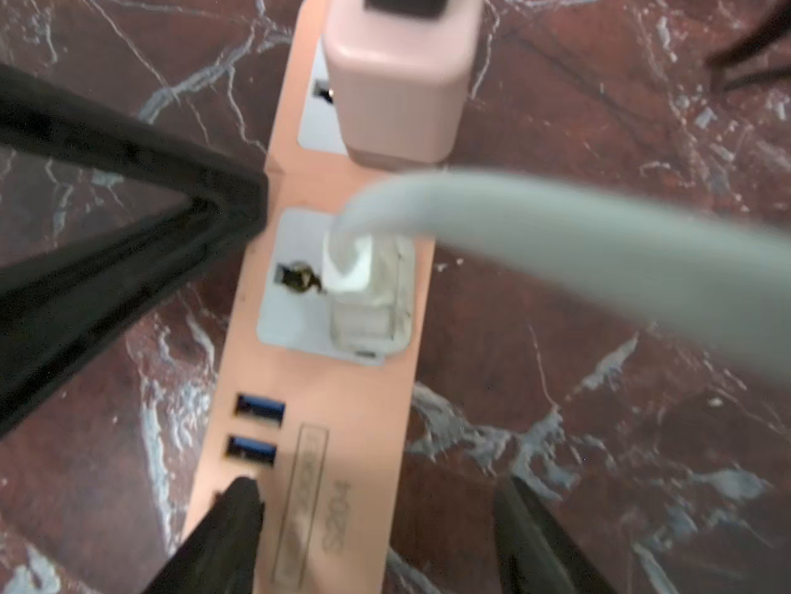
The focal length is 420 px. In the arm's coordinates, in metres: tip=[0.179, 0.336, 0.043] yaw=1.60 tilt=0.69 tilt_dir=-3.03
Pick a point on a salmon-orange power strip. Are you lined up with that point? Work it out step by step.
Salmon-orange power strip: at (337, 410)
Spot straight below the gripper: (378, 495)
Error right in the image ≈ -0.010 m
Error up in the image ≈ 0.017 m
Image right, in the arm's axes = (cos(yaw), sin(yaw)) = (cos(1.60), sin(1.60)) = (-0.029, 1.000)
Image up, in the arm's axes = (-sin(yaw), cos(yaw)) = (-1.000, -0.029)
Move = error right × image right + error up × image up = -0.010 × (-0.029, 1.000) + 0.017 × (-1.000, -0.029) = (-0.017, -0.010) m
Target = tip + move = (0.179, 0.336) + (-0.017, -0.010) = (0.162, 0.326) m
Distance to move = √((-0.017)² + (-0.010)²) = 0.01972 m
Lined up (within 0.02 m)? 0.01972 < 0.02, so yes
